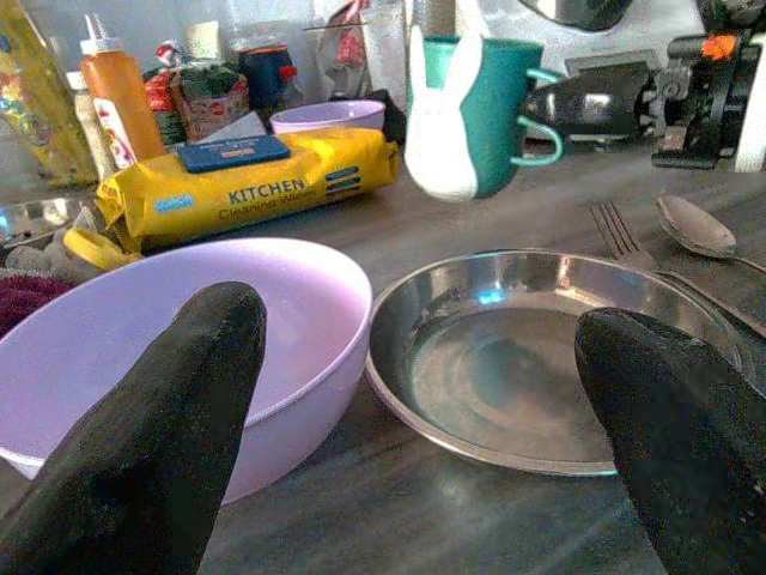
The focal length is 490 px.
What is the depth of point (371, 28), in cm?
61.3
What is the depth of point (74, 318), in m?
0.20
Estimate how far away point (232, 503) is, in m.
0.17
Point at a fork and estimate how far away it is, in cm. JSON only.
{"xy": [624, 244], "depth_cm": 28.6}
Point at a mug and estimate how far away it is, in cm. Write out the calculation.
Location: (472, 80)
Opposite edges: (481, 198), (489, 39)
Span in pixels = sqrt((489 - 481)**2 + (198 - 39)**2) = 159 px
Actual span ~ 8.6 cm
Depth = focal length * actual span / span in pixels = 490 * 8.6 / 159 = 26.5 cm
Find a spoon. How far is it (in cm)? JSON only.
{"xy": [687, 224], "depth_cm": 29.5}
